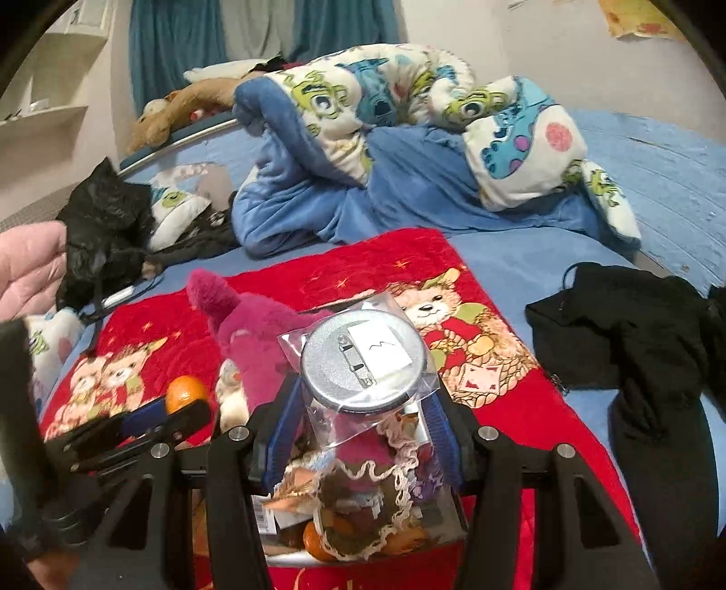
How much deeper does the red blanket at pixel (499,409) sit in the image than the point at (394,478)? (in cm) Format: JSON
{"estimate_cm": 7.4}
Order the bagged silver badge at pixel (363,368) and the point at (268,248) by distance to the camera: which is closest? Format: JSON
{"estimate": "bagged silver badge at pixel (363,368)"}
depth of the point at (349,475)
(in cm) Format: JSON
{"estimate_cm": 16.6}
